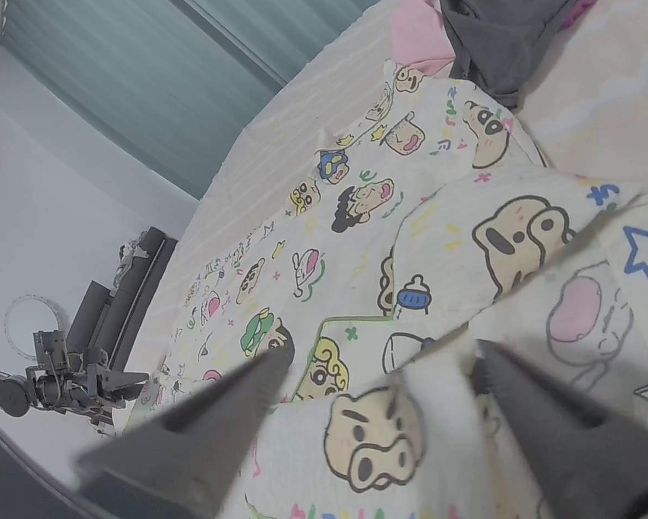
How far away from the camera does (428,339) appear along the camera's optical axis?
0.121m

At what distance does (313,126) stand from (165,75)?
5.448 ft

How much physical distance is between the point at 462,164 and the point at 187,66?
188.0 cm

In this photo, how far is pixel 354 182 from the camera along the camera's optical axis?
239 millimetres

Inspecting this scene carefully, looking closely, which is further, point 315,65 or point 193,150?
point 193,150

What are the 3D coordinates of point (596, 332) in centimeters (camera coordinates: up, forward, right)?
(-3.1, 7.2, 9.3)

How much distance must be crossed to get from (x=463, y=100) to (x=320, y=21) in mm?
1417

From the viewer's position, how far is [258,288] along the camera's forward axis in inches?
11.66

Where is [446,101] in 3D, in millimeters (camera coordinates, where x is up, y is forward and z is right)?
(106, 161, 82)

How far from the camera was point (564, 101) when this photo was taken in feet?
0.361

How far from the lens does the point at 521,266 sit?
91 millimetres

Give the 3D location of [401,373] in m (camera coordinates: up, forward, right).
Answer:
(-0.054, 0.128, 0.035)

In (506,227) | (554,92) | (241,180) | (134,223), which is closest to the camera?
(506,227)

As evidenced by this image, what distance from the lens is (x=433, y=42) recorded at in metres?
0.215

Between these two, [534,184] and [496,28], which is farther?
[496,28]

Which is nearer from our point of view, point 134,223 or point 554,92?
point 554,92

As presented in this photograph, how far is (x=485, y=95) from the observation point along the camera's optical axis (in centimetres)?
13.2

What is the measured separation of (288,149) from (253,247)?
23.9 centimetres

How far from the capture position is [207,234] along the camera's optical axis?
0.683 meters

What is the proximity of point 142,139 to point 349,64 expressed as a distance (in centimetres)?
206.3

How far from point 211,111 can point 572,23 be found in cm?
193.4

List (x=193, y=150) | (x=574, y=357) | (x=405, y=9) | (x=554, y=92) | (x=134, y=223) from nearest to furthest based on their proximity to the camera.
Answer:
(x=574, y=357) → (x=554, y=92) → (x=405, y=9) → (x=193, y=150) → (x=134, y=223)

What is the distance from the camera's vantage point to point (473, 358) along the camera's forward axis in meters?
0.106
